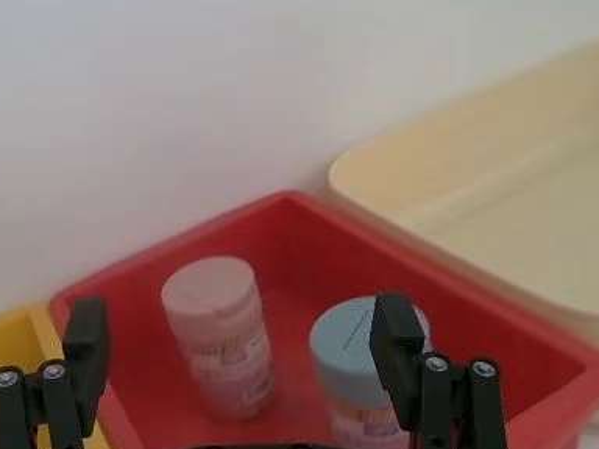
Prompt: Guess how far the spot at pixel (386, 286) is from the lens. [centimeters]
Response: 36.2 cm from the camera.

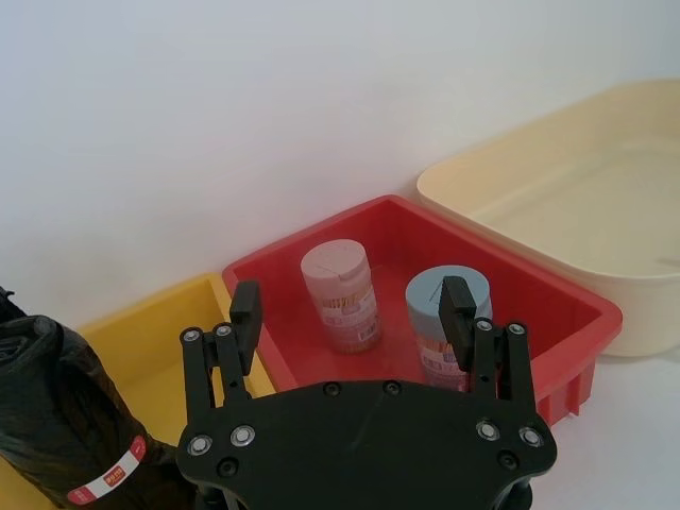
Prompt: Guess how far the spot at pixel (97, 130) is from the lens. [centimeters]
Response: 29.2 cm from the camera.

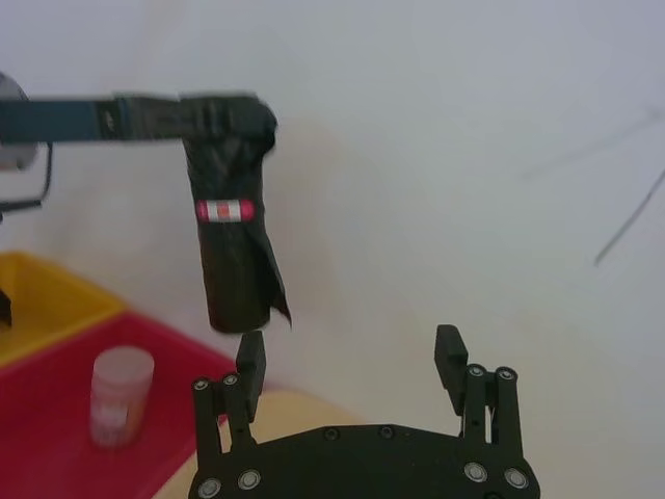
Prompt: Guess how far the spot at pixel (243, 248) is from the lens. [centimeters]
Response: 24.8 cm from the camera.

